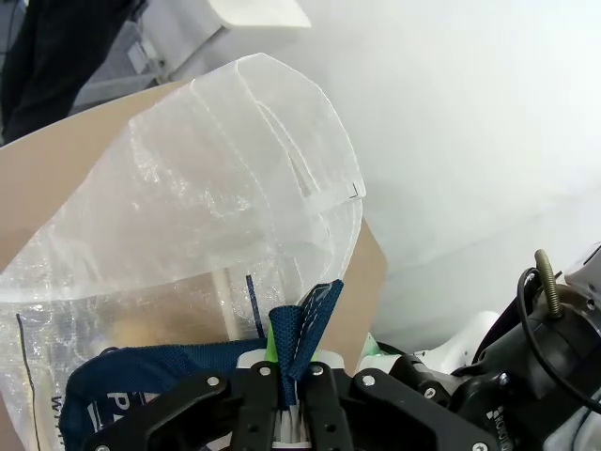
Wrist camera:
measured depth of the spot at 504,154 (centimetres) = 98
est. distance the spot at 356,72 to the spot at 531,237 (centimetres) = 87
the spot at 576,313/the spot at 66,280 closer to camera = spot at 576,313
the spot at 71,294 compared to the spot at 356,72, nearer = spot at 71,294
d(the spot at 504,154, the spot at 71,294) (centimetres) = 119
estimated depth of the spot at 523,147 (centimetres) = 94
